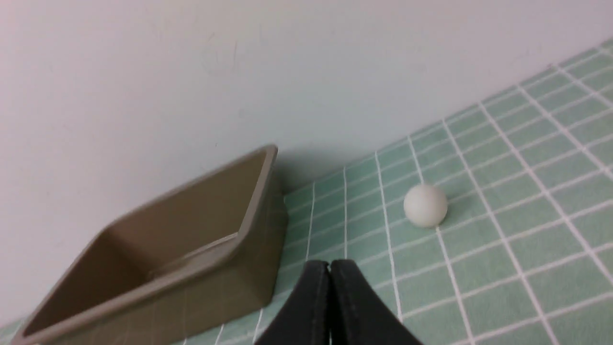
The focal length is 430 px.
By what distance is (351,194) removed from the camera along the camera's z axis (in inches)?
21.50

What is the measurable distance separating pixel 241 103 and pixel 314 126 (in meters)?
0.102

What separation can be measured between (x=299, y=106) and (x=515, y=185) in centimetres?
28.9

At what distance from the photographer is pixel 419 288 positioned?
1.196 ft

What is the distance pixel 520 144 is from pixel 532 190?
0.266 ft

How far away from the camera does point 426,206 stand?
1.312ft

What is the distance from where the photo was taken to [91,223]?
2.236ft

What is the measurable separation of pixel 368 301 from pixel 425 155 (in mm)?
459

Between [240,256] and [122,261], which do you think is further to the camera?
[122,261]

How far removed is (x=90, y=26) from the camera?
52.8 cm

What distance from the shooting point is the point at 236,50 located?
541mm

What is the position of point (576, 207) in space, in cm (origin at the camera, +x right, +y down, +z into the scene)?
(20.9, 2.2, 35.0)

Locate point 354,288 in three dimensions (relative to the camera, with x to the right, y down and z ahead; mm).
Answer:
(9, 24, 96)

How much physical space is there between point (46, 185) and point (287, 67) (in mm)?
404

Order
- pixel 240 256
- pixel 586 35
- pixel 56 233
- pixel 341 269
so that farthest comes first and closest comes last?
pixel 56 233 > pixel 586 35 > pixel 240 256 > pixel 341 269

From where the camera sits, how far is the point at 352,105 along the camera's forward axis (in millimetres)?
576

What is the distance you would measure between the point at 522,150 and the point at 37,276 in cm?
77.0

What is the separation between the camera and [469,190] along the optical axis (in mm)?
434

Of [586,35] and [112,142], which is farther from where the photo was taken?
[112,142]

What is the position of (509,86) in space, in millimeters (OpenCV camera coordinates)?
(249, -121, 560)

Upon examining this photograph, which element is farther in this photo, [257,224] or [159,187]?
[159,187]

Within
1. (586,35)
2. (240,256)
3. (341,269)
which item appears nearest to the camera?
(341,269)

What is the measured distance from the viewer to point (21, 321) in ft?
2.549
